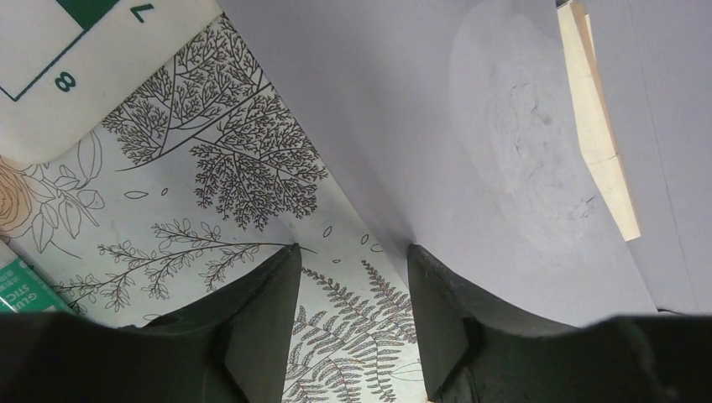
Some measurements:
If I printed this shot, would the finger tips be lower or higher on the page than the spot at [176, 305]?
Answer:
In the shot, the finger tips appear higher than the spot at [176, 305].
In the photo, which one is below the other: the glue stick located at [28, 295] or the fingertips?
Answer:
In the photo, the glue stick located at [28, 295] is below the fingertips.
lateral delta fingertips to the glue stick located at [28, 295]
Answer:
I need to move sideways to line up with the glue stick located at [28, 295], and the move is 5.1 inches to the left.
